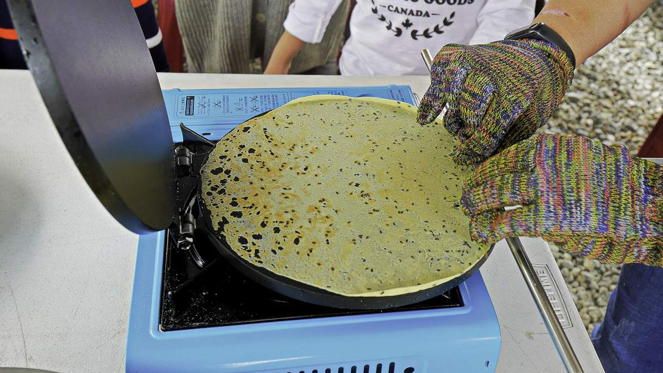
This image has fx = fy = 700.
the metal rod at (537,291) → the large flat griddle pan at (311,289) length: 19.5 cm
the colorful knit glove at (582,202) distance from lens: 61.1 cm
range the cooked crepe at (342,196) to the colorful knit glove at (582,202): 22.0 cm
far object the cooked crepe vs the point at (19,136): the point at (19,136)
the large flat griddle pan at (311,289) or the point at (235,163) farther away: the point at (235,163)
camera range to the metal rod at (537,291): 61.0 cm
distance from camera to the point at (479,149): 72.5 cm
